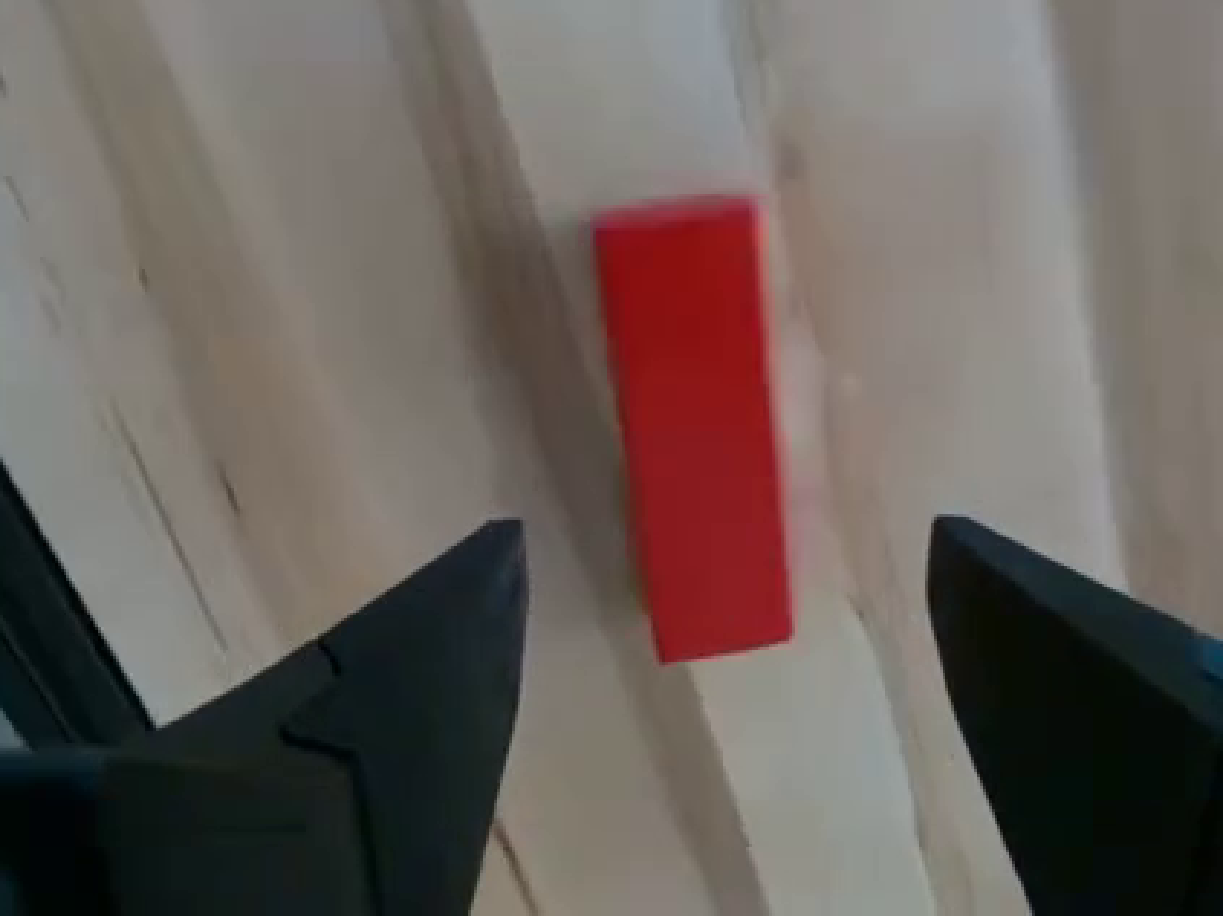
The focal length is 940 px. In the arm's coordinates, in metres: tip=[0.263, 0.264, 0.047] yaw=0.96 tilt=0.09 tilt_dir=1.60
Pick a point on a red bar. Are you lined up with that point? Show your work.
Red bar: at (692, 426)
Going straight down, the gripper lands at: (697, 432)
Offset right in the picture ≈ -0.001 m
Offset up in the picture ≈ 0.001 m
Picture right, in the arm's axes = (cos(yaw), sin(yaw)) = (cos(0.96), sin(0.96)) = (0.574, 0.819)
Picture up, in the arm's axes = (-sin(yaw), cos(yaw)) = (-0.819, 0.574)
Move = offset right × picture right + offset up × picture up = -0.001 × (0.574, 0.819) + 0.001 × (-0.819, 0.574) = (-0.001, 0.000) m
New position = tip + move = (0.263, 0.264) + (-0.001, 0.000) = (0.262, 0.264) m
Distance to move = √((-0.001)² + 0.000²) = 0.001 m
Lined up (within 0.02 m)? 0.001 < 0.02, so yes
